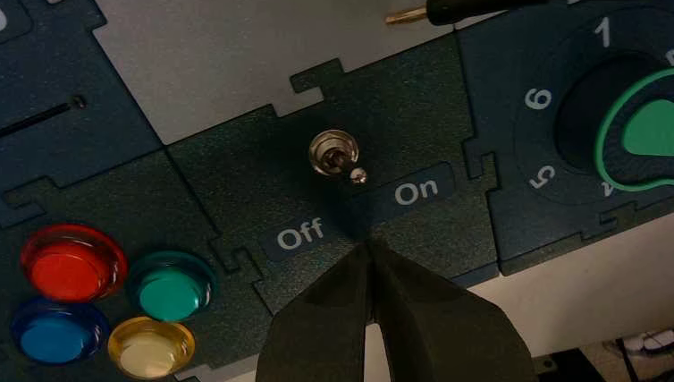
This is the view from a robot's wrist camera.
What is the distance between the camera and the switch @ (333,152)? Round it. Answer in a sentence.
The switch @ (333,152) sits 0.13 m from the camera.

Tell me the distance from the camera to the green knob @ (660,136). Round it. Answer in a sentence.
From the viewpoint of this photo, the green knob @ (660,136) is 0.12 m away.

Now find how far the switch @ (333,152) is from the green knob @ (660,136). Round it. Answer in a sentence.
The real-world distance between the green knob @ (660,136) and the switch @ (333,152) is approximately 0.11 m.

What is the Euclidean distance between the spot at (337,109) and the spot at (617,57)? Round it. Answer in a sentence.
A straight line from the spot at (337,109) to the spot at (617,57) would be 0.10 m long.

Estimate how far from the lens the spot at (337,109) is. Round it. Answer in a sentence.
By my estimate, the spot at (337,109) is 0.13 m from the camera.

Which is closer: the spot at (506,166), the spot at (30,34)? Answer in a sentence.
Weighing the spot at (506,166) against the spot at (30,34) for camera distance, the nearer is the spot at (30,34).

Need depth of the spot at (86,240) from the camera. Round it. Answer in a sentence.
The spot at (86,240) has a depth from the camera of 0.13 m.

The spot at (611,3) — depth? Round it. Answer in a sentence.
Along the camera's viewing axis, the spot at (611,3) is 0.12 m out.

